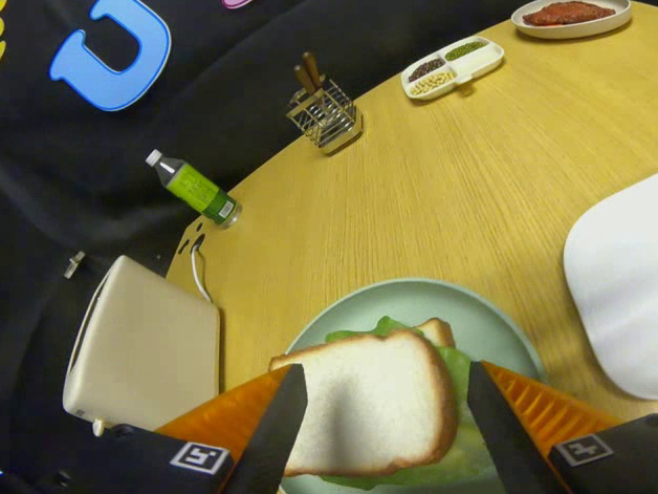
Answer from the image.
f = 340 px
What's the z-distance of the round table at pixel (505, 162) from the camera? Approximately 26 centimetres.
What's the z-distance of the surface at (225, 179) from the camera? Approximately 82 centimetres.
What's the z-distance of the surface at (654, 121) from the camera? Approximately 16 centimetres.
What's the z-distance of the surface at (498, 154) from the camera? Approximately 27 centimetres.
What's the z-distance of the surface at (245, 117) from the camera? Approximately 68 centimetres.
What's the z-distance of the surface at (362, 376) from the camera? Approximately 18 centimetres.
